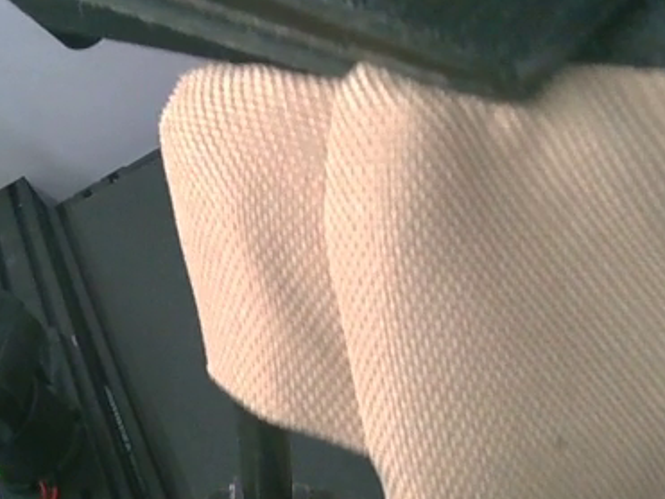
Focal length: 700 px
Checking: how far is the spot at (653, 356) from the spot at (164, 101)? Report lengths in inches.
Around 26.5in.
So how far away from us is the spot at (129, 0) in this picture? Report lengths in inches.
Around 3.1in.
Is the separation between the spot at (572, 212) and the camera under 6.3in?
Yes.
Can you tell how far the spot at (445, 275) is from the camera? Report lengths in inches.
Around 2.6in.
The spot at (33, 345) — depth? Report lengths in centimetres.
Around 38.5cm.
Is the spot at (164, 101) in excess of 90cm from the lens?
No.
